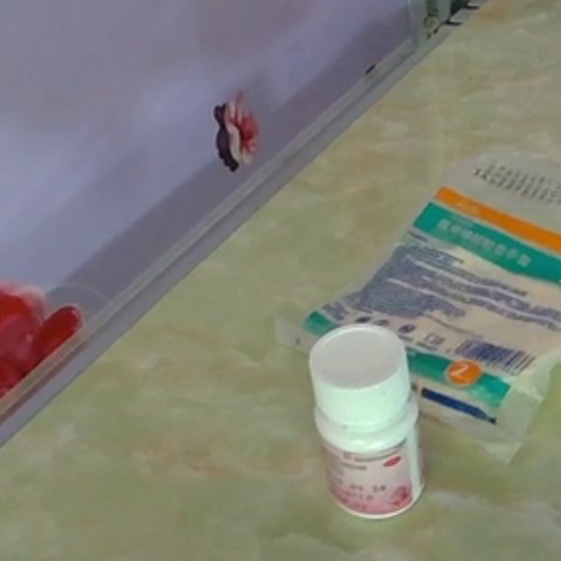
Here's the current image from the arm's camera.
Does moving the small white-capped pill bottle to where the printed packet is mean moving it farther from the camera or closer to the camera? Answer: farther
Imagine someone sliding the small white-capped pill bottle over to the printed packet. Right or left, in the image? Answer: right
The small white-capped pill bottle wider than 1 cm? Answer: yes
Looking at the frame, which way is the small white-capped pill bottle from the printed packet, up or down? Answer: down
